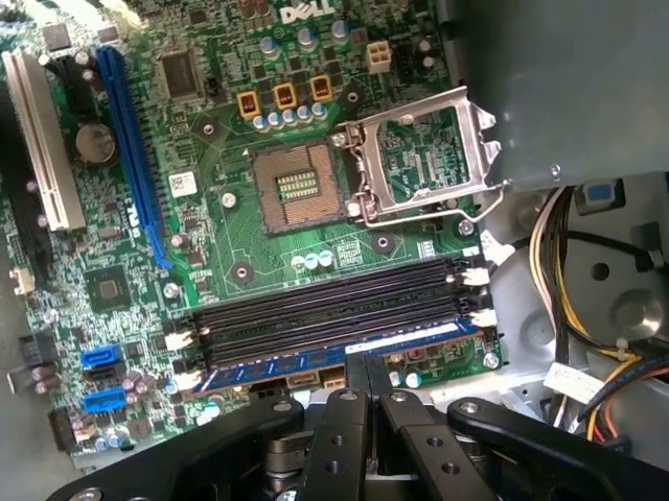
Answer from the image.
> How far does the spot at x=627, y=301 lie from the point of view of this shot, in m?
It's 0.226 metres away.
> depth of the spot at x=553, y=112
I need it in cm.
Looks like 13.8 centimetres.
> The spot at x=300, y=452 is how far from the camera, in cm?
Estimated at 10.5 centimetres.
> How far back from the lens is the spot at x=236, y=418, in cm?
The camera is 10.3 centimetres from the spot at x=236, y=418.
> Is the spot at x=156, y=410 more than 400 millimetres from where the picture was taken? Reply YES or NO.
NO
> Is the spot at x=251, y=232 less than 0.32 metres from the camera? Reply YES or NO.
YES
